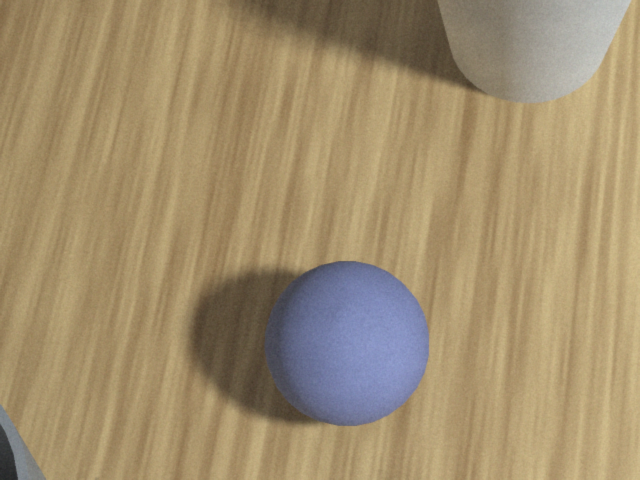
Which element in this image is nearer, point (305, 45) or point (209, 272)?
point (209, 272)

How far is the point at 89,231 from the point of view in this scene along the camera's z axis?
1.714 ft

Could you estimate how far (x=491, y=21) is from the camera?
465 mm

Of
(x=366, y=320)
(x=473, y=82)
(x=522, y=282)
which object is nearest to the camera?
(x=366, y=320)

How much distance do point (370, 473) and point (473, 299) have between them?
7.5cm

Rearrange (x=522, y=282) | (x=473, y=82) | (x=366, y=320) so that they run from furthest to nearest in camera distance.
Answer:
1. (x=473, y=82)
2. (x=522, y=282)
3. (x=366, y=320)

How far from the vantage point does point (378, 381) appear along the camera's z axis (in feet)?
1.445

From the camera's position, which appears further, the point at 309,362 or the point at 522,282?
the point at 522,282

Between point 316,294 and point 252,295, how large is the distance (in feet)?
0.214

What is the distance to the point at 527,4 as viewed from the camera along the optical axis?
44.4 centimetres

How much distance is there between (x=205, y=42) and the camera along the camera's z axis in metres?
0.552

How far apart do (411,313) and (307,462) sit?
0.233 ft

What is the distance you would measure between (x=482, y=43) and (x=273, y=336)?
13.2cm

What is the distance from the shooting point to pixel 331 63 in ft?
1.780

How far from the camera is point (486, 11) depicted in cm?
45.9

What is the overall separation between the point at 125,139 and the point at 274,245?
7.7 cm

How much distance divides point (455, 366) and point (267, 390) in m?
0.069

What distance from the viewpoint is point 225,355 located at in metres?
0.497

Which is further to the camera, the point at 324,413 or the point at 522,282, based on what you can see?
the point at 522,282

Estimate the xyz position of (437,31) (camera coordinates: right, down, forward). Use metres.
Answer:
(0.047, -0.084, 0.544)

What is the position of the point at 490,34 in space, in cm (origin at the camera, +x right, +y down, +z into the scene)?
(6.0, -7.2, 47.5)

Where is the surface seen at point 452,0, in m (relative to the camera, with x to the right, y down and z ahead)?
(0.046, -0.084, 0.471)

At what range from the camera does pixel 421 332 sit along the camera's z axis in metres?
0.452
